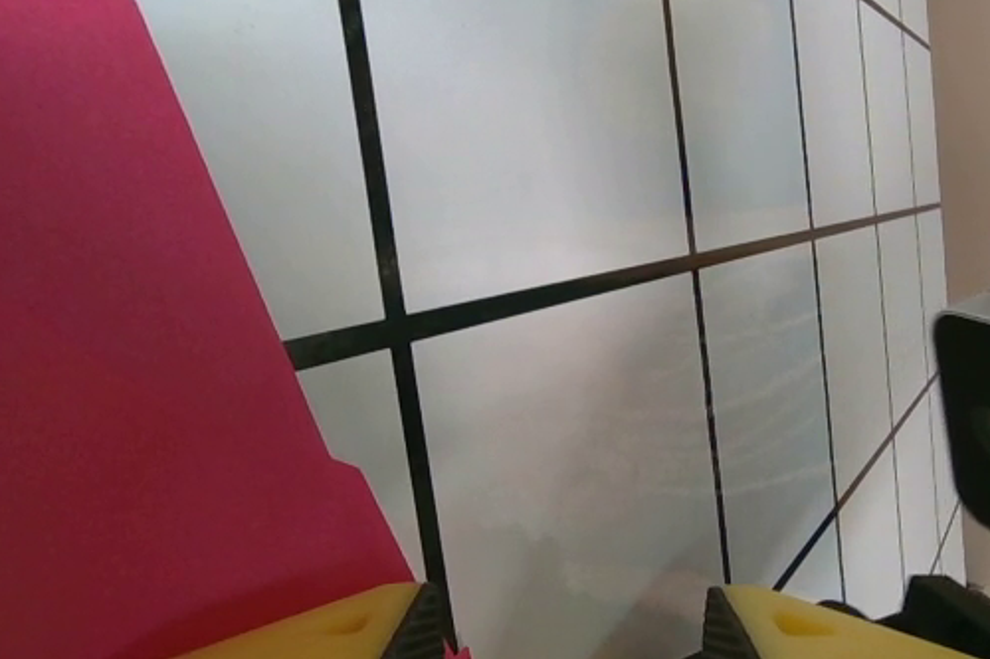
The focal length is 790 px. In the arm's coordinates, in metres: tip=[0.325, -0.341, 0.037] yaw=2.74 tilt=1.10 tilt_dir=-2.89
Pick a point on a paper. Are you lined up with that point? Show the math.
Paper: pixel (109, 351)
Where the gripper would land if lowered straight down: (404, 592)
Gap right in the image ≈ -0.045 m
Gap up in the image ≈ 0.030 m
Image right, in the arm's axes = (cos(yaw), sin(yaw)) = (cos(2.74), sin(2.74)) = (-0.920, 0.391)
Image up, in the arm's axes = (-sin(yaw), cos(yaw)) = (-0.391, -0.920)
Move = gap right * image right + gap up * image up = -0.045 * (-0.920, 0.391) + 0.030 * (-0.391, -0.920) = (0.030, -0.045) m
Target = tip + move = (0.325, -0.341) + (0.030, -0.045) = (0.355, -0.386) m
Length of the move = sqrt(0.030^2 + (-0.045)^2) = 0.054 m
Lined up (within 0.02 m)? 0.054 >= 0.02, so no
